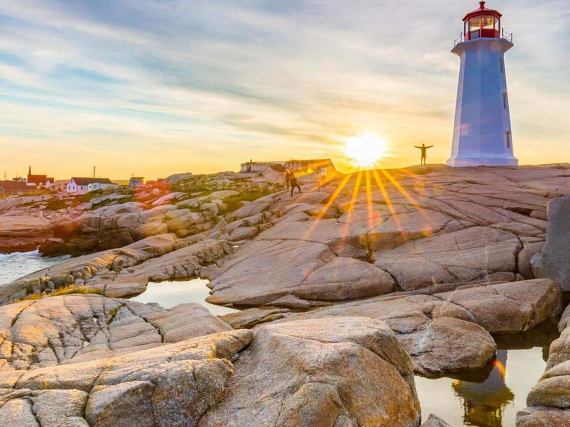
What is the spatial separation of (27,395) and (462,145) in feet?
132

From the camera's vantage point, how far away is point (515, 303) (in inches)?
546

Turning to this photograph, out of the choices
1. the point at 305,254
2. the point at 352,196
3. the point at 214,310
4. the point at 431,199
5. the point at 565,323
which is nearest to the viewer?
the point at 565,323

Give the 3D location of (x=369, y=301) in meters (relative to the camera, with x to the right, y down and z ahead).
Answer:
(3.17, 3.31, 16.55)

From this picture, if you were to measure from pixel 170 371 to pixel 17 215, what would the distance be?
72040mm

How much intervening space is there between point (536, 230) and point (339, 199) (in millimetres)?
15751

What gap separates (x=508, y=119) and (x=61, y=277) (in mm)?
38351

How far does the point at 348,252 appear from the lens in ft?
71.8

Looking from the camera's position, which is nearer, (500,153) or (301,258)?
(301,258)

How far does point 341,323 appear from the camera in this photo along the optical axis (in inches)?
363

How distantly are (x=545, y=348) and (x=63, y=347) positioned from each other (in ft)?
43.7

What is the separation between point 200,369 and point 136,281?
56.8 ft

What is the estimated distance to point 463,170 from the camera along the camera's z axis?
37530mm

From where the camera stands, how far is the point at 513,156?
40.3m

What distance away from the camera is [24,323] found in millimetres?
12181

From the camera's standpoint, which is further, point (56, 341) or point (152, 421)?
point (56, 341)

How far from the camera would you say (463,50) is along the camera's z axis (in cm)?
4067

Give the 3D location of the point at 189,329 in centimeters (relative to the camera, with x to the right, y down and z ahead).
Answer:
(-262, 318, 1206)

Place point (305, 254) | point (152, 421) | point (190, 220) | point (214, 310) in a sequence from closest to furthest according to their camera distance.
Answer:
point (152, 421) < point (214, 310) < point (305, 254) < point (190, 220)

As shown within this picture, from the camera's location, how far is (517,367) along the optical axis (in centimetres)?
1150

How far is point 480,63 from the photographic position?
130 ft

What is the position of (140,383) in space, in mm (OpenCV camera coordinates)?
(-2284, 2694, 6968)
